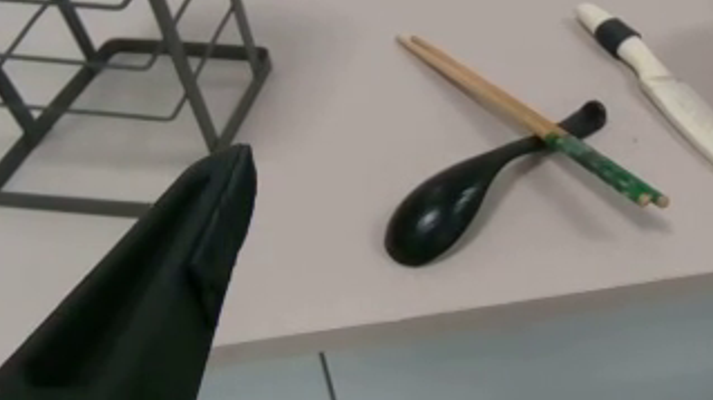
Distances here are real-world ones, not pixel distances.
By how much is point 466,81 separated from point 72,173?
0.774 ft

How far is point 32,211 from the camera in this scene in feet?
1.421

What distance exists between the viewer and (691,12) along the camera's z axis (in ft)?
1.680

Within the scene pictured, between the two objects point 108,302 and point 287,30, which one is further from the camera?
point 287,30

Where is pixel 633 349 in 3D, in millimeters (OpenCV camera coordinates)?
(158, 86, 398)

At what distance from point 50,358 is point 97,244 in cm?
33.4

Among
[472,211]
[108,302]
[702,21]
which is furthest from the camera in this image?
[702,21]

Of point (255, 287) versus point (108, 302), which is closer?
point (108, 302)

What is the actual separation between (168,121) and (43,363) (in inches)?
15.81

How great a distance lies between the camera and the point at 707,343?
404 millimetres

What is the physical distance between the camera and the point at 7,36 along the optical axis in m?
0.567

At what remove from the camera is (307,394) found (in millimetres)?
400

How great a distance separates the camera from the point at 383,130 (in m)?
0.448

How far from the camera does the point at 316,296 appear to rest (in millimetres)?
360

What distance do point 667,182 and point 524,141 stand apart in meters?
0.083

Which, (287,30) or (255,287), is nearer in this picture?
(255,287)

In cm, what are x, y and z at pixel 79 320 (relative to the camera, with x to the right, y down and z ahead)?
(-3.2, 1.4, 9.2)

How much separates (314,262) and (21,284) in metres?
0.144

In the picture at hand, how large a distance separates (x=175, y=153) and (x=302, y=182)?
8.2cm

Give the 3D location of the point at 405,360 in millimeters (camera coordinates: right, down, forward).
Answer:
(27, 84, 383)

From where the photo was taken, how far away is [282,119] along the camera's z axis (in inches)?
18.47

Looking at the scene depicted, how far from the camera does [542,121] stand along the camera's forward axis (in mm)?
407

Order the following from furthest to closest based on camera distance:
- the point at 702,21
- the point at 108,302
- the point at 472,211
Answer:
the point at 702,21 → the point at 472,211 → the point at 108,302
